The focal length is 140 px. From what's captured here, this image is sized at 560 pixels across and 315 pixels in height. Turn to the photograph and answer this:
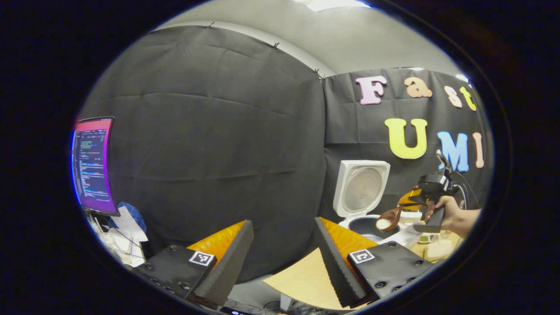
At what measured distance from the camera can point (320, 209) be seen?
3.688 feet

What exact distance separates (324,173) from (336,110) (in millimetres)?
664

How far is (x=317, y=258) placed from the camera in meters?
0.338

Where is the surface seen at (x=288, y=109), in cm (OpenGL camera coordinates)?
(5.7, 37.7, -92.0)

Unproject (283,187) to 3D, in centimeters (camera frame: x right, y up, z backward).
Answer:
(1.9, -21.8, -88.2)

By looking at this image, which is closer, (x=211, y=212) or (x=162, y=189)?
(x=162, y=189)

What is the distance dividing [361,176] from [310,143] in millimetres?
640

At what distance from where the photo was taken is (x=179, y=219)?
0.435m

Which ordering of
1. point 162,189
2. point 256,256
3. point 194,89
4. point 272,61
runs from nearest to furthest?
point 162,189 → point 194,89 → point 256,256 → point 272,61

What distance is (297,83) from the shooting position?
1009 mm

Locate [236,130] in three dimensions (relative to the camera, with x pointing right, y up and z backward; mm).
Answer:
(-211, 148, -646)

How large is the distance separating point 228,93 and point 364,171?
720mm

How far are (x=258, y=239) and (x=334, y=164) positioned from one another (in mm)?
868

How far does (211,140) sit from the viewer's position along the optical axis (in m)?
0.553

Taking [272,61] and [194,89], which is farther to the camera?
[272,61]

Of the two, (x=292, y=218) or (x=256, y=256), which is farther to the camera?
(x=292, y=218)

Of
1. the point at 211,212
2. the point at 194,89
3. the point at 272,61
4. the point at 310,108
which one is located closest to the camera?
the point at 194,89

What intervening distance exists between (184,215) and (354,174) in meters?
0.719

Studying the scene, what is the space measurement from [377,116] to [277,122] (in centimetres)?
79.7

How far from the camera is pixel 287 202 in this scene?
0.907 m

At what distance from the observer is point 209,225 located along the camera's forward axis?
1.742ft

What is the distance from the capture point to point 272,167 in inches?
32.31

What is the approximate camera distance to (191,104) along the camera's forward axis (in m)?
0.471
